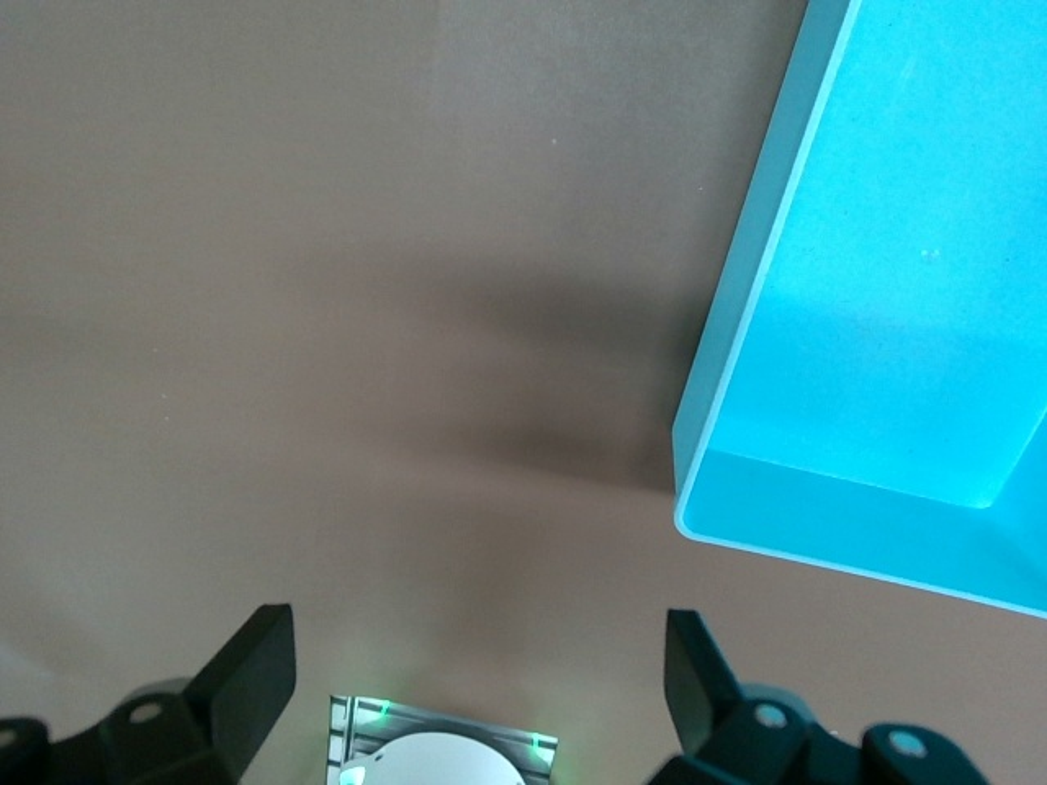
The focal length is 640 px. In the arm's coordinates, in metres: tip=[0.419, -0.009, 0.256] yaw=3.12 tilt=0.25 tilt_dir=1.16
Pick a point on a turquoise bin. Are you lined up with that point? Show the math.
Turquoise bin: at (859, 432)
Going straight down, the gripper lands at: (543, 352)
Error right in the picture ~ 0.204 m
Error up in the picture ~ -0.052 m
Picture right, in the arm's axes = (cos(yaw), sin(yaw)) = (cos(3.12), sin(3.12)) = (-1.000, 0.022)
Picture up, in the arm's axes = (-sin(yaw), cos(yaw)) = (-0.022, -1.000)
Move = error right * picture right + error up * picture up = 0.204 * (-1.000, 0.022) + (-0.052) * (-0.022, -1.000) = (-0.203, 0.056) m
Goal = tip + move = (0.419, -0.009) + (-0.203, 0.056) = (0.216, 0.047) m
Distance to move = sqrt((-0.203)**2 + 0.056**2) = 0.211 m
Lined up (within 0.02 m)? 0.211 >= 0.02, so no
